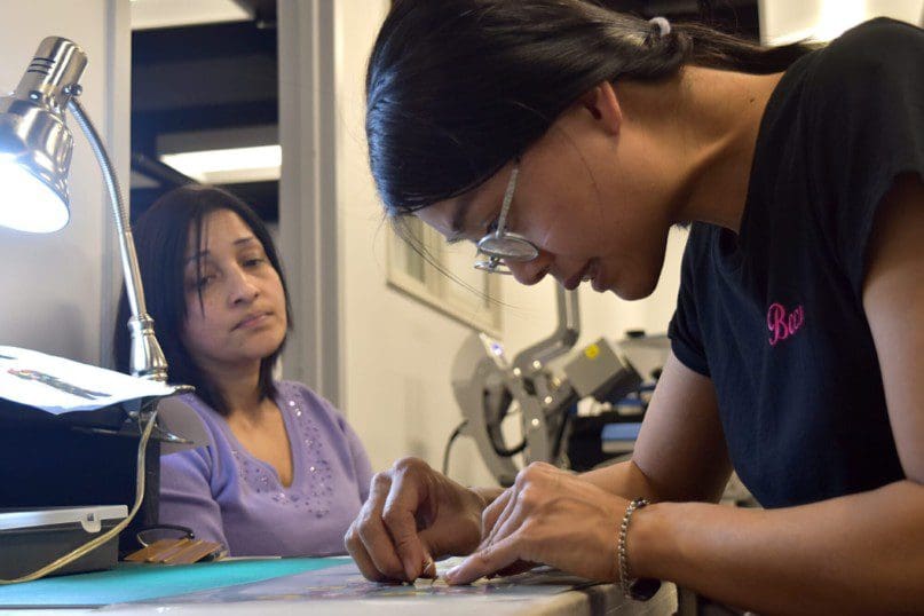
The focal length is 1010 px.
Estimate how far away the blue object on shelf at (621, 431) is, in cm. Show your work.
Edges: (602, 431), (639, 431)
True size ≈ 12.0 cm
Size in pixels = 639 − 602 = 37 px
Distance from the camera = focal length × true size / size in pixels = 1010 × 12.0 / 37 = 327.6 cm
